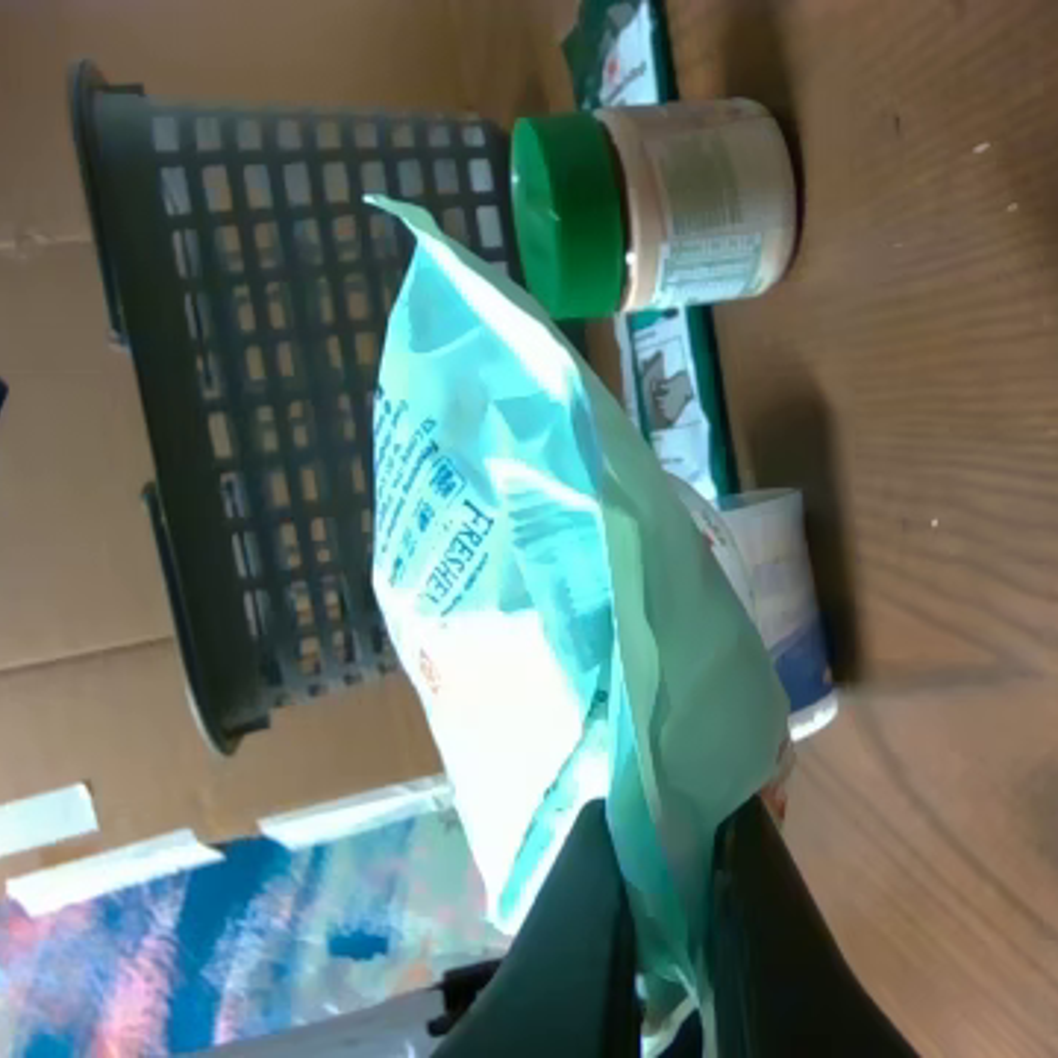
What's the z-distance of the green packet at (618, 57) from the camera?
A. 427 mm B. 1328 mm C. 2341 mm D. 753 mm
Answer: A. 427 mm
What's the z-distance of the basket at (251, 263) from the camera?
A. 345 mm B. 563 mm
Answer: B. 563 mm
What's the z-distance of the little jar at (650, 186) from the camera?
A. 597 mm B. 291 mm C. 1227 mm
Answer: B. 291 mm
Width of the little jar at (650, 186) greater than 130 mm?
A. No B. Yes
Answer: A. No
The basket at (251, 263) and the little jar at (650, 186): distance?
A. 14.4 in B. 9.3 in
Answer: A. 14.4 in
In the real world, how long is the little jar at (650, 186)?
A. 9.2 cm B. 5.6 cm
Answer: A. 9.2 cm
